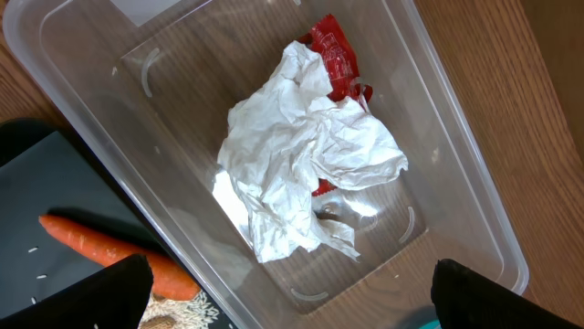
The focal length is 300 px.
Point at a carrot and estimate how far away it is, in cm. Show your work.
Pixel: (102, 248)
Opposite edges: (45, 214), (196, 293)
Span in the image = √((196 - 45)² + (293 - 214)²) = 170 px
Real span ≈ 13.2 cm
Distance = focal length × real span / span in the image = 300 × 13.2 / 170 = 23.3 cm
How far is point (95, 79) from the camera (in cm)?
22.7
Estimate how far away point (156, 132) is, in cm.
24.2
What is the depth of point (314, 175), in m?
0.229
